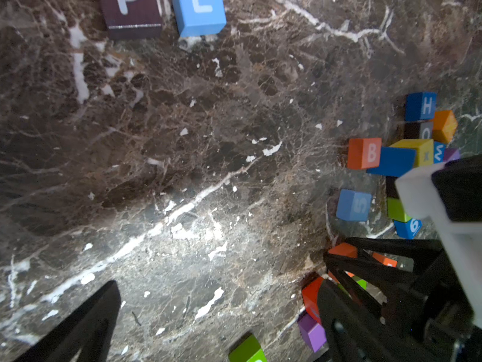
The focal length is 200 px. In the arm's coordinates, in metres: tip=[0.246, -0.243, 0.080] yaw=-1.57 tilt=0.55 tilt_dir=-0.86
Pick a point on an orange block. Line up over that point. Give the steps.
Orange block: pixel (444, 119)
Going straight down, the gripper lands at: (182, 236)
Offset right in the image ≈ 0.339 m
Offset up in the image ≈ 0.096 m
Image right, in the arm's axes = (cos(yaw), sin(yaw)) = (cos(-1.57), sin(-1.57)) = (0.001, -1.000)
Image up, in the arm's axes = (-sin(yaw), cos(yaw)) = (1.000, 0.001)
Move = offset right × image right + offset up × image up = 0.339 × (0.001, -1.000) + 0.096 × (1.000, 0.001) = (0.096, -0.339) m
Goal = tip + move = (0.246, -0.243) + (0.096, -0.339) = (0.342, -0.582) m
Distance to move = √(0.096² + (-0.339)²) = 0.352 m
Lined up to begin with (within 0.02 m)? 0.352 ≥ 0.02, so no
